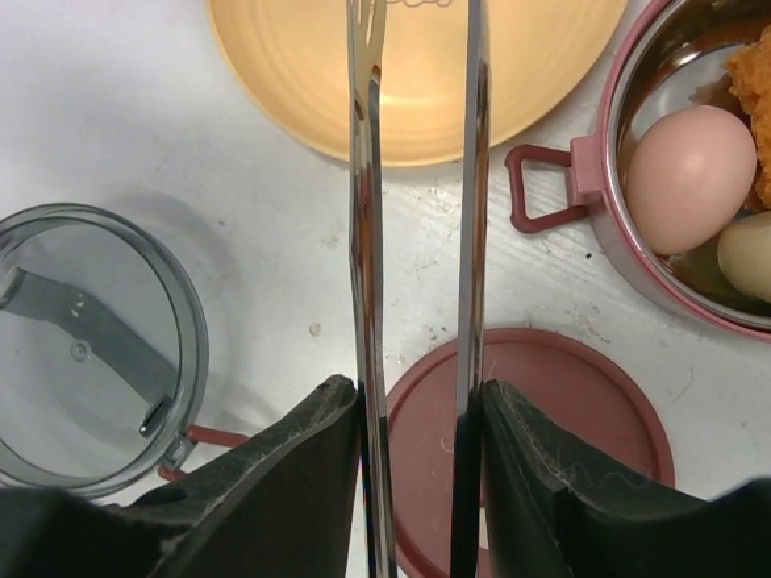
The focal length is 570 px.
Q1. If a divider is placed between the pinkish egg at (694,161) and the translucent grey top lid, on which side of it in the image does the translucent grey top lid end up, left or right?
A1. left

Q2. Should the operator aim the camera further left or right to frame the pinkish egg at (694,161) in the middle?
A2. right

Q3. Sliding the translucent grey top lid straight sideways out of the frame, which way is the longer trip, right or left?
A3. right

